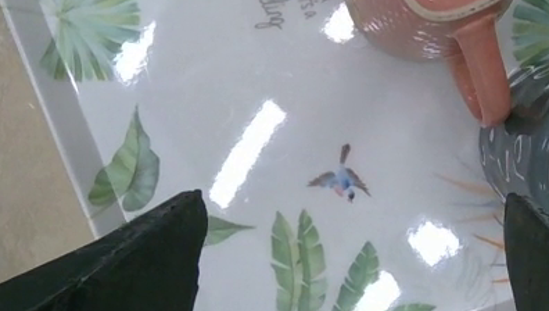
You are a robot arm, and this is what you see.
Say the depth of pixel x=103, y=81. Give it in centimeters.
Estimated at 33.8 centimeters.
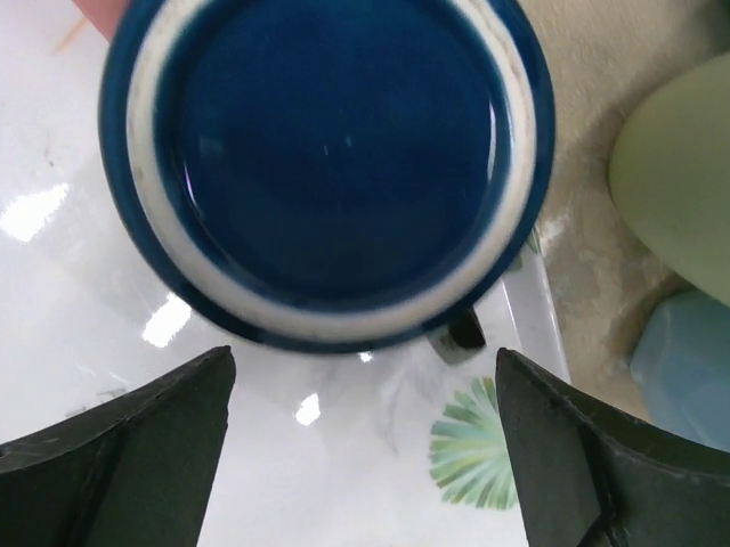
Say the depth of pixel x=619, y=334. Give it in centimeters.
Estimated at 20.1 centimeters.
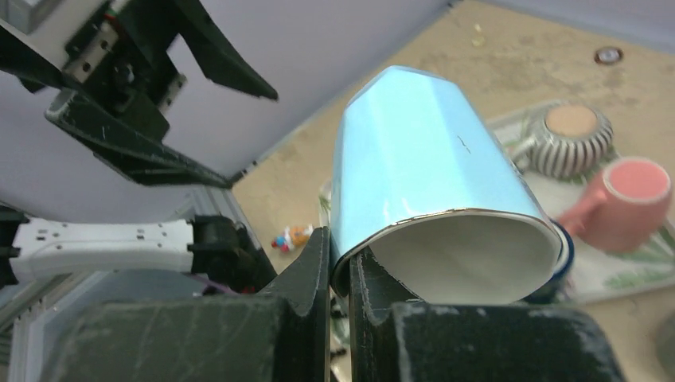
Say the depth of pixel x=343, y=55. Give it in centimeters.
Estimated at 79.2 centimeters.
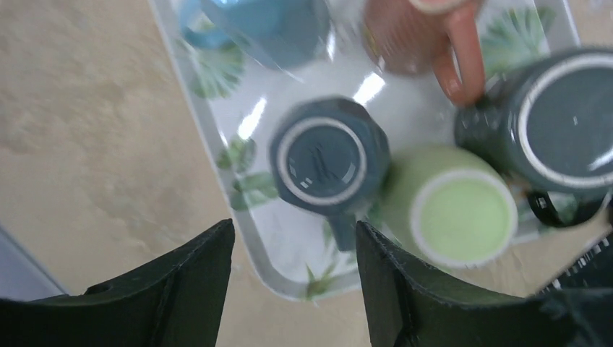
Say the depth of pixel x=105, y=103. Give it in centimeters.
Estimated at 31.7 centimeters.
